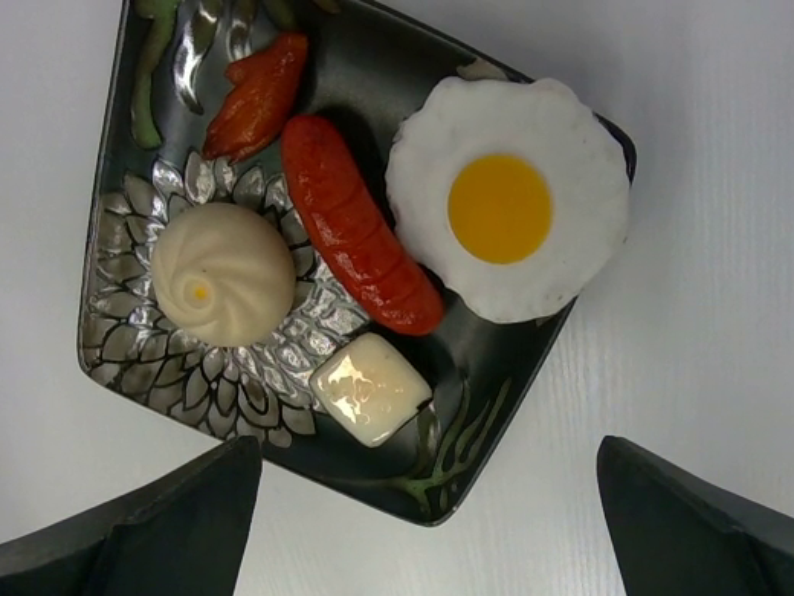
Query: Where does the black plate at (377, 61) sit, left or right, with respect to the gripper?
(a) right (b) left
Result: b
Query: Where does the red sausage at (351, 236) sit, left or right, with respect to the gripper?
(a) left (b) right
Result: a
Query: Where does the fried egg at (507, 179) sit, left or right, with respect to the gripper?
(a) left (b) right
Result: b
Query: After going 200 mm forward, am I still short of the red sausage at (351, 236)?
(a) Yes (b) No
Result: b
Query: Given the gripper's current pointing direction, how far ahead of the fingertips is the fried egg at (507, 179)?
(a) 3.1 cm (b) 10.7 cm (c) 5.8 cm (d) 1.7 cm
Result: b
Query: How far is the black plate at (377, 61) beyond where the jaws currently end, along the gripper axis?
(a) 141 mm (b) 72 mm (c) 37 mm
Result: a
